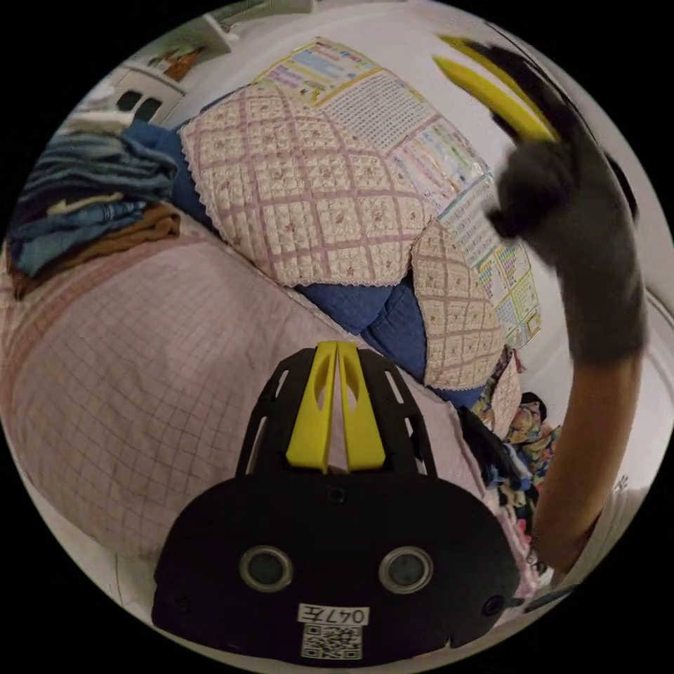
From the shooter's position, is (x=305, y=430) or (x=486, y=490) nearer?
(x=305, y=430)

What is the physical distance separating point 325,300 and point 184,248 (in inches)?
17.18

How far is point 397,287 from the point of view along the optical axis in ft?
2.489

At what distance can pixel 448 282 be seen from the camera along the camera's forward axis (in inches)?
30.02

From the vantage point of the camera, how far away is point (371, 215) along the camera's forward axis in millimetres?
574

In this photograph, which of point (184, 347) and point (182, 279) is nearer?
point (184, 347)

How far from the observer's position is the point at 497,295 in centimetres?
126.8

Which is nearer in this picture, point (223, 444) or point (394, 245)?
point (223, 444)

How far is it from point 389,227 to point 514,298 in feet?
4.983

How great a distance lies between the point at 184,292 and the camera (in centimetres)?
27.4

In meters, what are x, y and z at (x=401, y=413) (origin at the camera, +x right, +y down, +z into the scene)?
(0.026, 0.030, 0.077)

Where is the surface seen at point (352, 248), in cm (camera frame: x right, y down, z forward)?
(4.4, -29.1, 58.1)

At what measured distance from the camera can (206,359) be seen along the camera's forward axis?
9.35 inches

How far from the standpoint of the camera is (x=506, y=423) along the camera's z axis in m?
1.369

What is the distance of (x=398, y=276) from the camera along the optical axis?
71.4cm

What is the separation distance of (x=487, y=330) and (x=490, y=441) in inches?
23.44

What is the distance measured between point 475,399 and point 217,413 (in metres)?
1.402

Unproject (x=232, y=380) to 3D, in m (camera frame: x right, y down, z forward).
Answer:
(-0.148, 0.055, 0.248)

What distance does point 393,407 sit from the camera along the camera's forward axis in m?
0.079

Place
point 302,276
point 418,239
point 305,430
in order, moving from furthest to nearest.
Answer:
point 418,239, point 302,276, point 305,430

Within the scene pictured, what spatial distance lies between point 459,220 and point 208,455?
149.2cm

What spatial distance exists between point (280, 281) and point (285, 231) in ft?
0.487

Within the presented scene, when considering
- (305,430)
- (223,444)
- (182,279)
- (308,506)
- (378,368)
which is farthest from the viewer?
(182,279)
